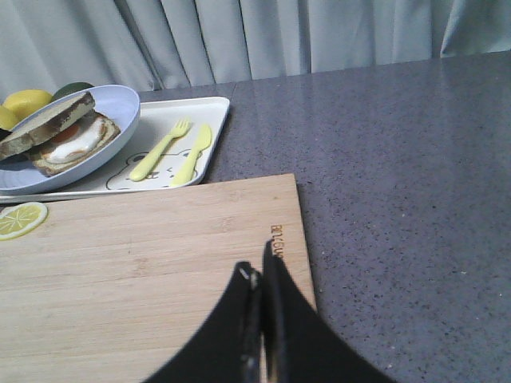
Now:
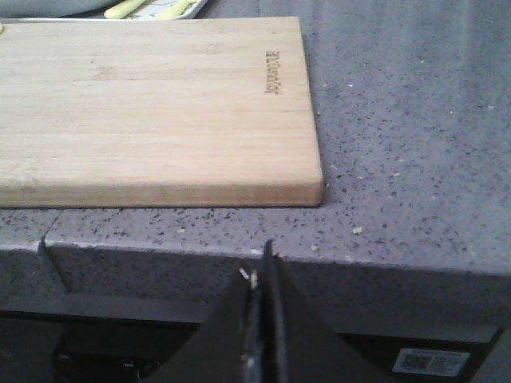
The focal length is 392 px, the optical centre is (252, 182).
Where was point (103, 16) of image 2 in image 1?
[126, 177]
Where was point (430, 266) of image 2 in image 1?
out of view
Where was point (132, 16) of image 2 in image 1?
[152, 173]
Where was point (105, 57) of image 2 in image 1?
[139, 245]
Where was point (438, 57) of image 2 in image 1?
[417, 207]
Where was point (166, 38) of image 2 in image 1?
[186, 213]
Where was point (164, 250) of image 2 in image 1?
out of view
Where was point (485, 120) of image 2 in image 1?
[459, 290]
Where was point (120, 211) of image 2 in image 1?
out of view
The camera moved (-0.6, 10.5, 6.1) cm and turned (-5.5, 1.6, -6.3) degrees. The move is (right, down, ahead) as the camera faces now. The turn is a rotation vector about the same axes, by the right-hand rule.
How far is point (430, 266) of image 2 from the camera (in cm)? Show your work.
Same point in image 1: out of view, so can't triangulate
Depth by eye ≈ 15.9 cm
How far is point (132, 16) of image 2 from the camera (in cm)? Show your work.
Same point in image 1: (152, 173)
Lens distortion: small
Without the rotation = (152, 173) rotated by (5.5, -1.6, 6.3) degrees = (143, 123)
Shift in y = 123 − 16 = 107 px
Pixels from centre = 123 − 182 = -59 px
Depth = (focal length × move down − pixels from centre × move ahead) / shift = (392 × 10.5 − (-59) × 6.1) / 107 = (4116 − (-359.9)) / 107 = 4475.9 / 107 = 41.8 cm
